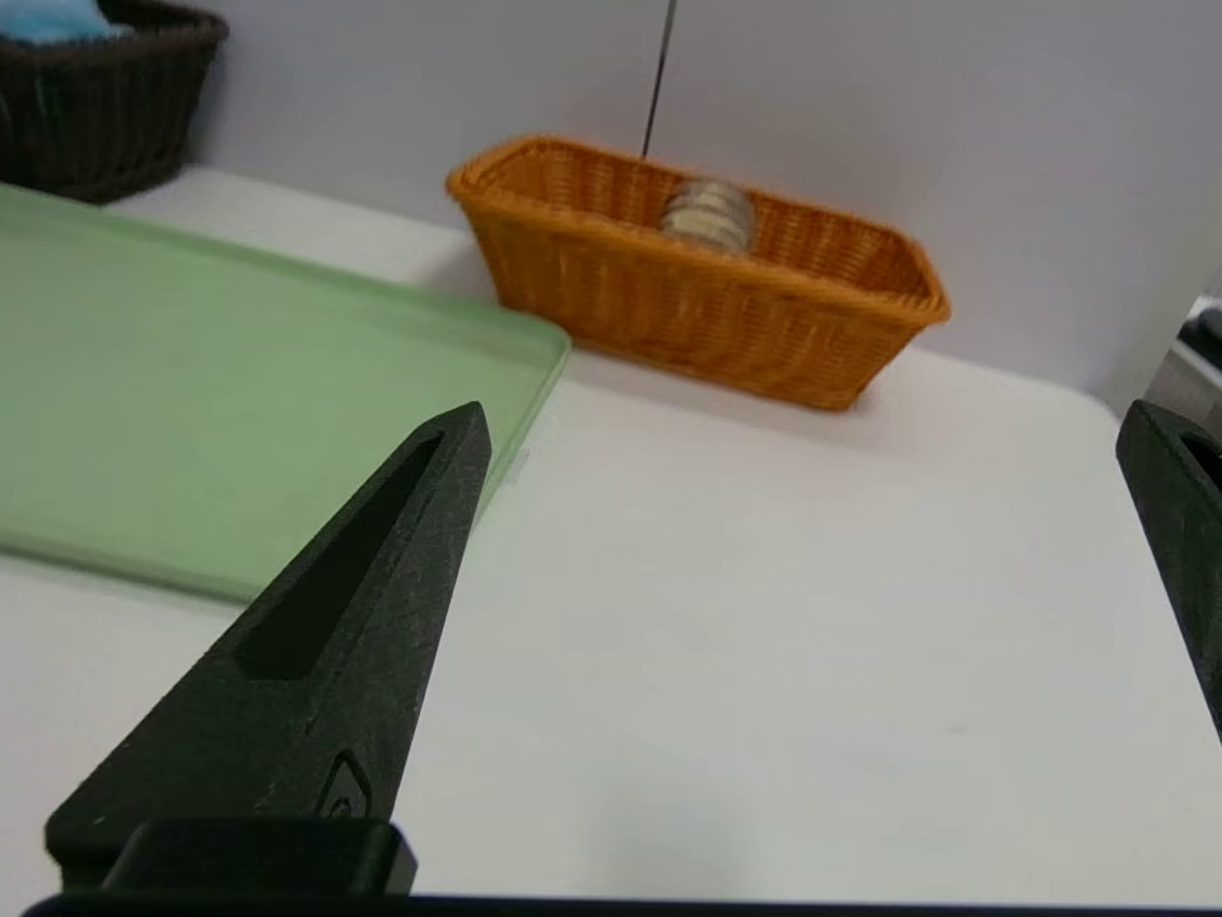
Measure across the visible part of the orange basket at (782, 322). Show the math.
Real size ≈ 25.2 cm
Edges: (465, 212), (914, 335)
Size in pixels = √((914 - 465)² + (335 - 212)²) = 466 px
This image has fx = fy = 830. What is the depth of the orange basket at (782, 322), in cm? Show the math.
Depth = focal length · real size / size in pixels = 830 · 25.2 / 466 = 44.9 cm
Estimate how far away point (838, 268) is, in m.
0.60
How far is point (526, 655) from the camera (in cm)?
28.1
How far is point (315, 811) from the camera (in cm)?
6.8
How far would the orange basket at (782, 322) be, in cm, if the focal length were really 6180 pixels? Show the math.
Depth = focal length · real size / size in pixels = 6180 · 25.2 / 466 = 334.2 cm
